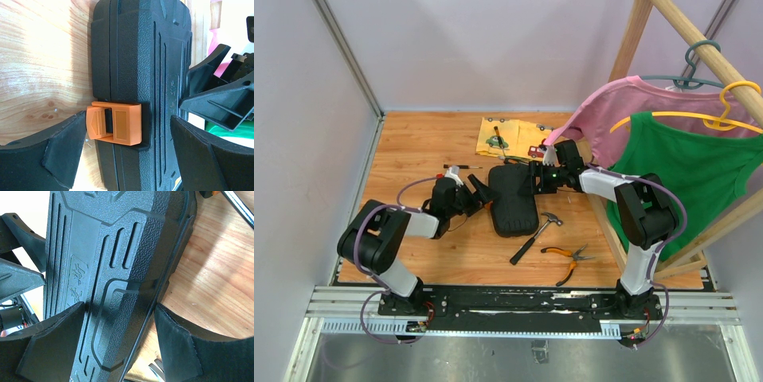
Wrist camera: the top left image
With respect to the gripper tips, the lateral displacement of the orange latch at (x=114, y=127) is 1.2 centimetres to the left.
